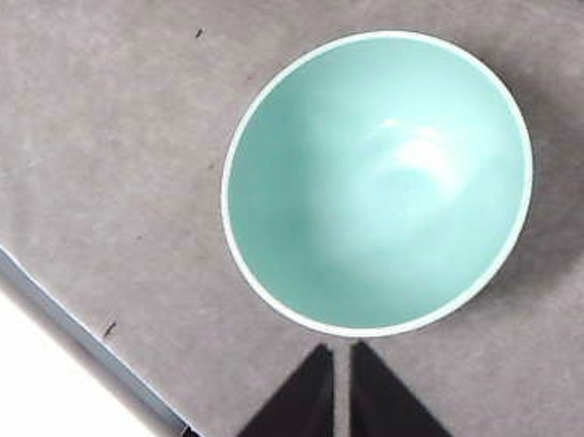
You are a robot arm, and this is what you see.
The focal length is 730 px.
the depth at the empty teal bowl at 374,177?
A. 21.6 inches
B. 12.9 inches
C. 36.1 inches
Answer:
B.
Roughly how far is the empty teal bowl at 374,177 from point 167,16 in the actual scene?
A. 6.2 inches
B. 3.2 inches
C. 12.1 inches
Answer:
A.
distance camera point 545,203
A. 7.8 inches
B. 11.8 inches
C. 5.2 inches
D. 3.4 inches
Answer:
B.
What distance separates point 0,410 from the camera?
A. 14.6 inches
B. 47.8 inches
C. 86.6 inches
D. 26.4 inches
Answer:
A.
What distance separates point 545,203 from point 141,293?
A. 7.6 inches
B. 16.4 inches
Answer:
A.
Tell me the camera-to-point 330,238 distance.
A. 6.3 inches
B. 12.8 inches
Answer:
B.
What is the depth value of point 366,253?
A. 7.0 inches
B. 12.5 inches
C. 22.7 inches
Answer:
B.
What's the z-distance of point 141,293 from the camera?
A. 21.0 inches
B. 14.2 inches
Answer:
B.
